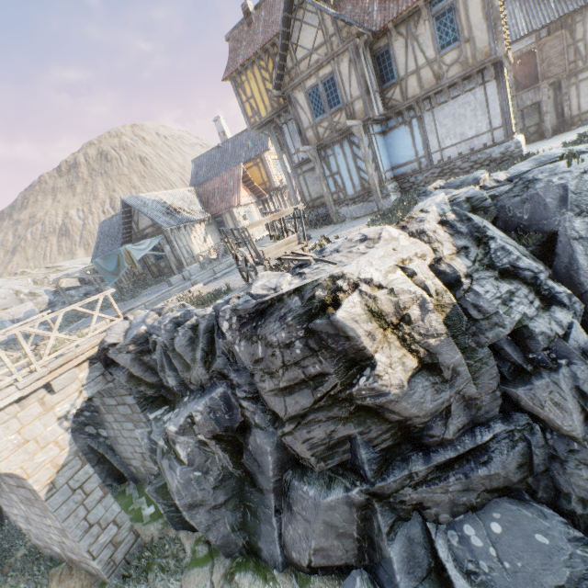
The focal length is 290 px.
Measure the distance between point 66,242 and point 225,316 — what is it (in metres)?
89.7

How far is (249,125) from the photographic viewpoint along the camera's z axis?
18.4m

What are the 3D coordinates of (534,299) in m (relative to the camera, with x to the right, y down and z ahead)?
(5.21, 0.13, 6.38)

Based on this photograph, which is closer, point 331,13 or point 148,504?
point 148,504

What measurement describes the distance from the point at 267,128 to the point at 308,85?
5278 mm

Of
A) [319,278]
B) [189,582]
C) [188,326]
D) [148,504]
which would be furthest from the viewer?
[148,504]

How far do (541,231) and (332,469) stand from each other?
7834 mm

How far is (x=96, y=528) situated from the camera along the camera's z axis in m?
8.12

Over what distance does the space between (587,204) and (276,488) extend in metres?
10.2

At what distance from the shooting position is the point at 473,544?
6.34 m

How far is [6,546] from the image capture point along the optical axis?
37.0 feet

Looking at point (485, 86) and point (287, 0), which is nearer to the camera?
point (485, 86)

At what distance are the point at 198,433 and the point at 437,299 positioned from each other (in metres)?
6.43

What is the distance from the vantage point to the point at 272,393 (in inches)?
247

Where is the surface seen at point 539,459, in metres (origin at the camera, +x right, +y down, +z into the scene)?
(5.18, 3.50, 6.20)

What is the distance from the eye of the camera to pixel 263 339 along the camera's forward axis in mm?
6055

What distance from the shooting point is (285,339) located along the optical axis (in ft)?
19.2

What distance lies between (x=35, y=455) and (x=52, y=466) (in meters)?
0.54

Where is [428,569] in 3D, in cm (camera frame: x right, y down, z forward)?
(290, 592, 633)

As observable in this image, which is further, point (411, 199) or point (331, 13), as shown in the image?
point (331, 13)

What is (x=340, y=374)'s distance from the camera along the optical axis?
5969 mm

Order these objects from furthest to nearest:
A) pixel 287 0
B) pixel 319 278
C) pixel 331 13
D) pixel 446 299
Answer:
pixel 287 0 → pixel 331 13 → pixel 446 299 → pixel 319 278

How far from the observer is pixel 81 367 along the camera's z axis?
8570 mm
